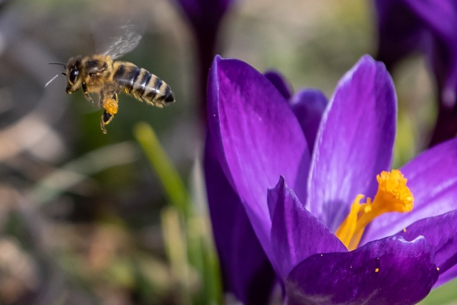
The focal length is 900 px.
What is the depth value of the bee in flight located at [114, 78]?
=> 11.2 cm
